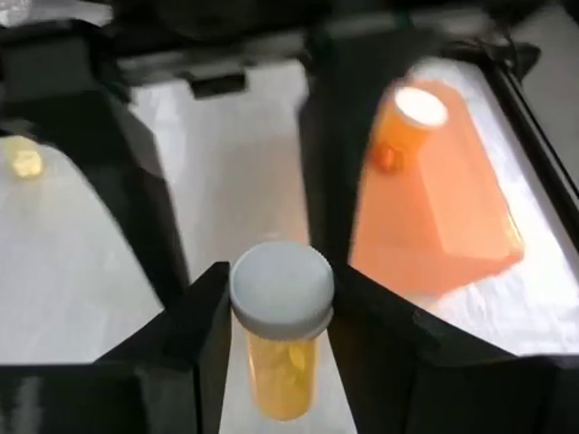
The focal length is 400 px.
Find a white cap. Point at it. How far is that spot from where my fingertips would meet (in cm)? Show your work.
Where the fingertips would meet: at (283, 281), depth ≈ 10.9 cm
White cap: at (280, 285), depth ≈ 9.2 cm
Forward = object depth − fingertip depth = 9.2 − 10.9 = -1.7 cm
Right of the fingertips ≈ -0.2 cm
Down from the fingertips ≈ -0.2 cm
Distance = √(forward² + right² + down²) = √((-1.7)² + (-0.2)² + (-0.2)²) = 1.7 cm
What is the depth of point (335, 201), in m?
0.10
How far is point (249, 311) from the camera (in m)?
0.09
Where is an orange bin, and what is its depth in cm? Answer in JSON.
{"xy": [438, 240], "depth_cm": 32.1}
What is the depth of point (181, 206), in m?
0.31
